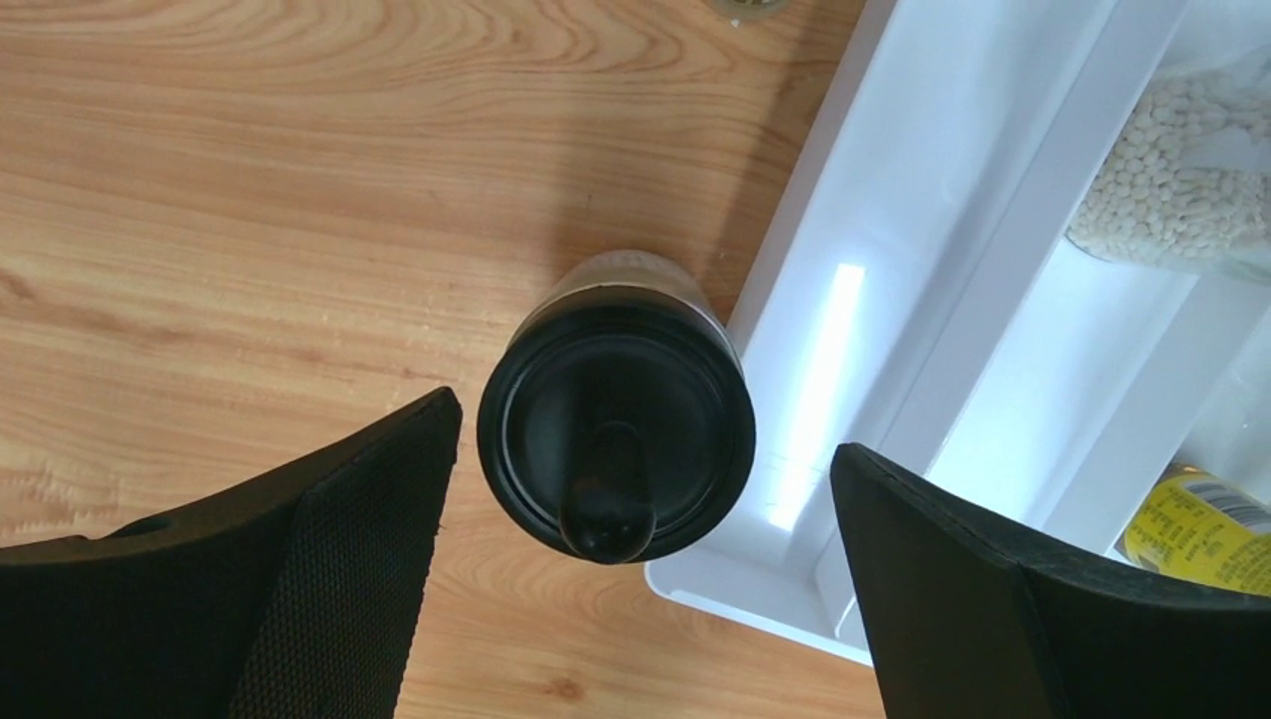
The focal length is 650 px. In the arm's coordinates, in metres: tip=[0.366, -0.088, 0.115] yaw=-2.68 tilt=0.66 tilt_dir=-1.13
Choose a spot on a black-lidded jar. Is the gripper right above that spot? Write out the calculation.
Black-lidded jar: pixel (615, 418)
Where the gripper would land: (643, 446)
Gap right in the image ≈ -0.006 m
Gap up in the image ≈ 0.010 m
Image right, in the arm's axes = (cos(yaw), sin(yaw)) = (cos(-2.68), sin(-2.68)) = (-0.895, -0.445)
Image up, in the arm's axes = (-sin(yaw), cos(yaw)) = (0.445, -0.895)
Move = gap right * image right + gap up * image up = -0.006 * (-0.895, -0.445) + 0.010 * (0.445, -0.895) = (0.010, -0.006) m
Target = tip + move = (0.366, -0.088) + (0.010, -0.006) = (0.376, -0.094) m
Distance to move = sqrt(0.010^2 + (-0.006)^2) = 0.012 m
Lined up (within 0.02 m)? 0.012 < 0.02, so yes
